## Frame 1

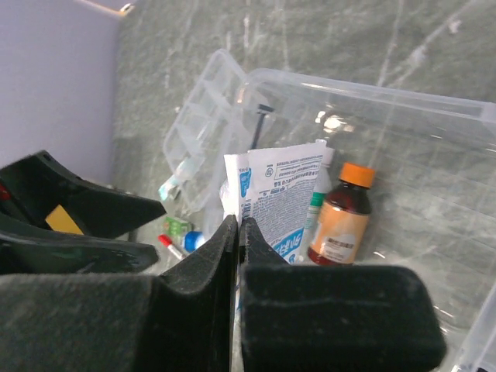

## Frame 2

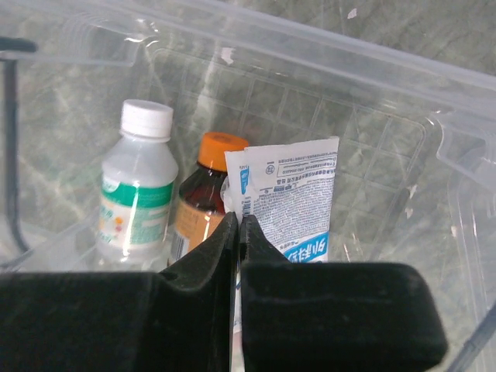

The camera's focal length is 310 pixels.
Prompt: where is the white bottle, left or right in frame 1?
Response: Right

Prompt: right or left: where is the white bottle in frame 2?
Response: Left

